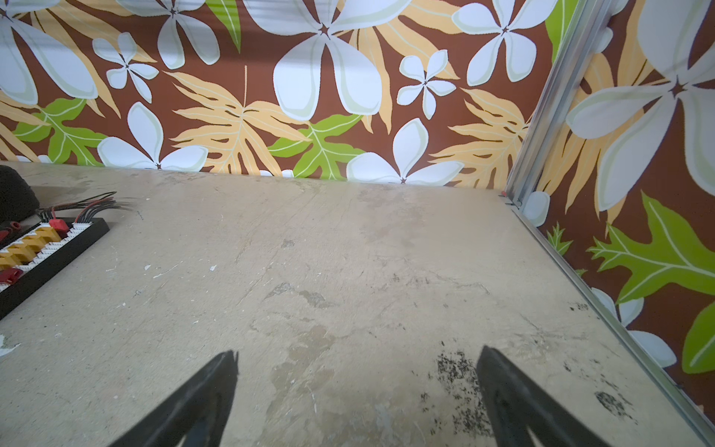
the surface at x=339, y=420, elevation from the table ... 0 millimetres.
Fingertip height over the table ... 111 millimetres.
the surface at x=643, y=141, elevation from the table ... 131 millimetres.
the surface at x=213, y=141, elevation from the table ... 44 millimetres.
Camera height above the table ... 206 millimetres.
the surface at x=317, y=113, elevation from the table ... 102 millimetres.
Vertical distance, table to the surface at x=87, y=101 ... 99 millimetres.
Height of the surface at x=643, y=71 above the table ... 195 millimetres.
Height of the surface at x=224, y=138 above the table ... 50 millimetres.
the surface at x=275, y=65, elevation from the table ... 168 millimetres.
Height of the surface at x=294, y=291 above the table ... 0 millimetres.
